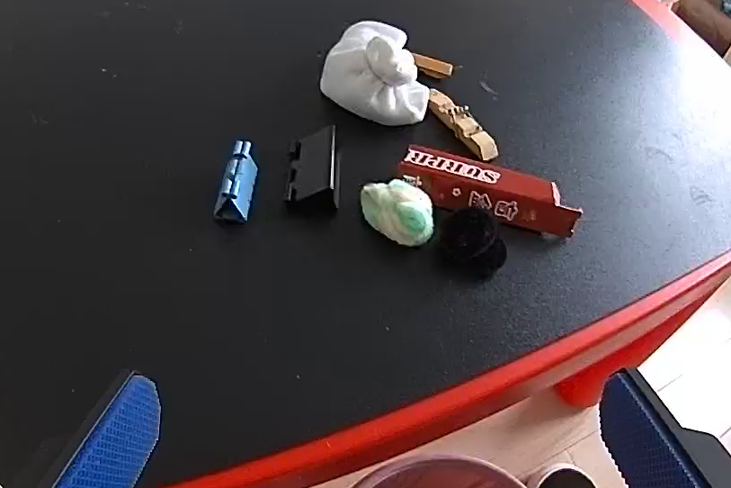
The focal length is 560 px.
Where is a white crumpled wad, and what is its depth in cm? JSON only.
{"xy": [374, 73], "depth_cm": 27.3}
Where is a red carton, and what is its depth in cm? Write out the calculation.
Position in the image: (491, 190)
Opposite edges: (396, 167), (580, 217)
Apparent size = sqrt((580 - 396)^2 + (217 - 167)^2) = 191 px
Actual size: about 9.5 cm
Distance from the camera = focal length * actual size / apparent size = 560 * 9.5 / 191 = 27.9 cm
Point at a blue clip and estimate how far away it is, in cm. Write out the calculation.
Position in the image: (236, 181)
Opposite edges: (229, 223), (249, 141)
Apparent size = sqrt((249 - 229)^2 + (223 - 141)^2) = 84 px
Actual size: about 3.8 cm
Distance from the camera = focal length * actual size / apparent size = 560 * 3.8 / 84 = 25.3 cm
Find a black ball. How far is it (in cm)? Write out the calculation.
Position in the image: (473, 241)
Opposite edges: (471, 207), (471, 278)
Apparent size = 278 - 207 = 71 px
Actual size: about 3.3 cm
Distance from the camera = focal length * actual size / apparent size = 560 * 3.3 / 71 = 26.0 cm
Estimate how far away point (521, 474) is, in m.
0.659
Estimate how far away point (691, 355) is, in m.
0.824
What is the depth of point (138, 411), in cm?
10.2
